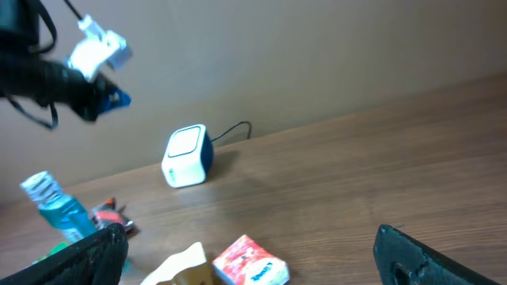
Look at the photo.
approach-axis distance from the jaw tips to the white barcode scanner at x=187, y=161: 15.0 inches
gripper tip distance to the blue liquid bottle at x=62, y=210: 13.4 inches
lateral correction for the white barcode scanner at x=187, y=161: left
